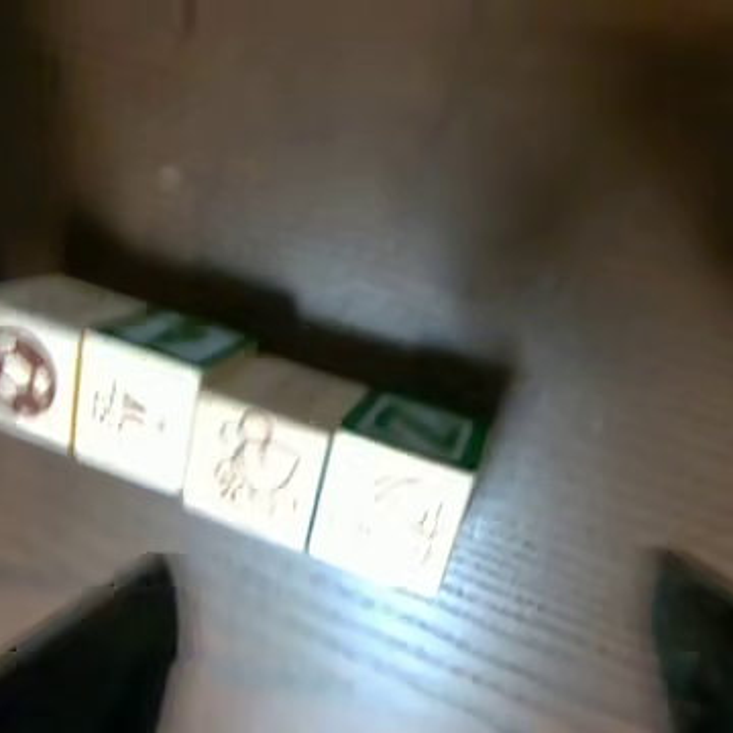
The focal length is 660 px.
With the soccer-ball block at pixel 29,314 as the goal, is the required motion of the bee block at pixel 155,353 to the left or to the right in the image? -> left
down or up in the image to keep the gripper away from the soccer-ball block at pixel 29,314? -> down
